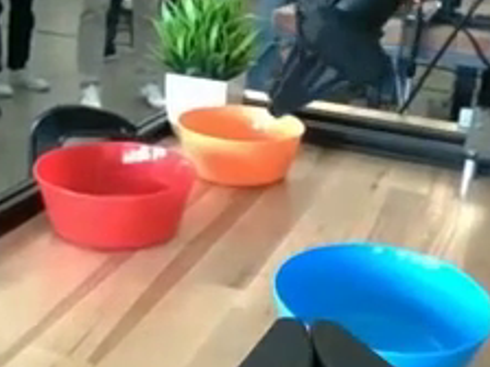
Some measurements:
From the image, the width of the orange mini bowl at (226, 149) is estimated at 11cm.
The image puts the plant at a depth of 72cm.
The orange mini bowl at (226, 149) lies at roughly 63cm from the camera.
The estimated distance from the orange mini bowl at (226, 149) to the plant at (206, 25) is 16cm.
